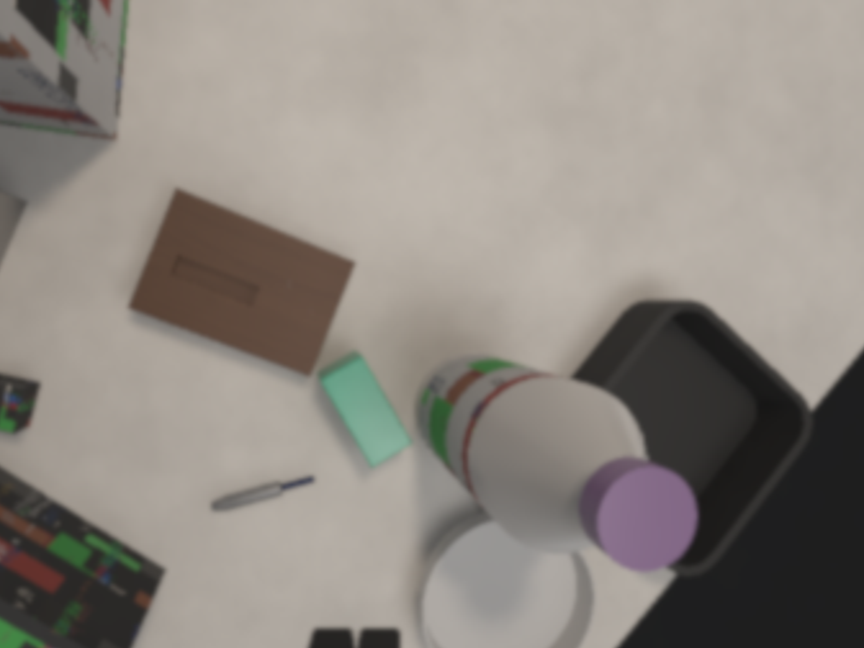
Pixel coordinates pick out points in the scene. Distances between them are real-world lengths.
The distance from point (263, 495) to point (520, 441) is 175 millimetres.
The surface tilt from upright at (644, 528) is 90 deg.
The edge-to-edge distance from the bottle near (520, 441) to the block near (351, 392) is 8 millimetres.
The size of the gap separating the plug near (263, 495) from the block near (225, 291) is 54 millimetres.
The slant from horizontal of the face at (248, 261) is 1 deg.
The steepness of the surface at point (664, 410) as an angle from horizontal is 0 deg.
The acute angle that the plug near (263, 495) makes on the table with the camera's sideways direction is 13 deg.
